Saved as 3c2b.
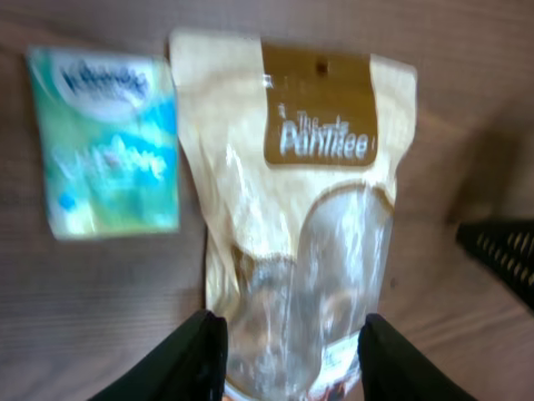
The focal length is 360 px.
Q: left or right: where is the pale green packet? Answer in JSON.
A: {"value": "left"}
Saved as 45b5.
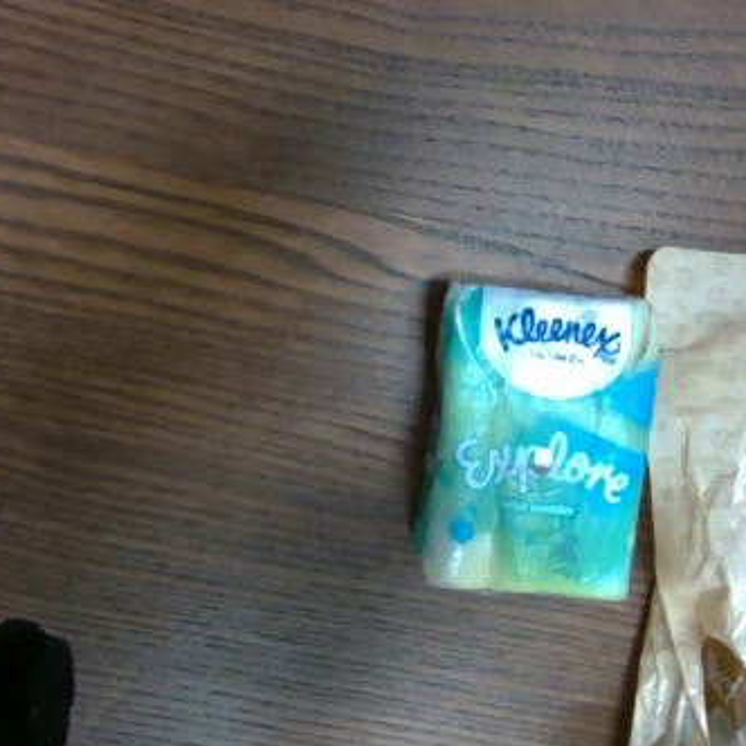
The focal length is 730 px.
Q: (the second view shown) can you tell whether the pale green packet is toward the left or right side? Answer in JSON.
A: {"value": "right"}
